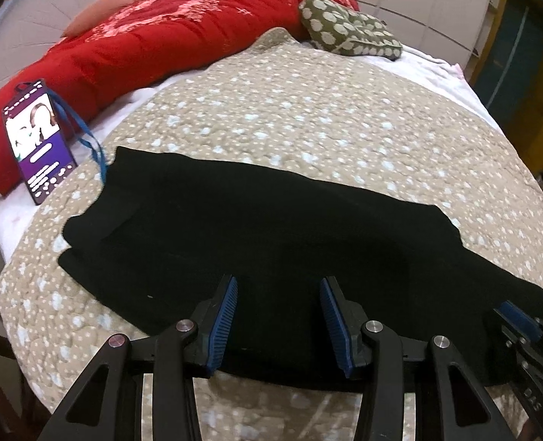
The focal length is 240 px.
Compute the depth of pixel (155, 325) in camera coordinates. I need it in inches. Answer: 4.5 inches.
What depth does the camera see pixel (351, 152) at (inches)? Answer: About 9.4 inches from the camera.
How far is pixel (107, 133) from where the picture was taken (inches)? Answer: Roughly 9.6 inches from the viewpoint.
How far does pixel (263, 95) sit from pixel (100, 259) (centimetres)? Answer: Just about 28.6 centimetres.
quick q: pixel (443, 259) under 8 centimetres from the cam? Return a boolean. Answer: False
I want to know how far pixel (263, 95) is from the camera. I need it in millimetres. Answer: Roughly 301 millimetres.
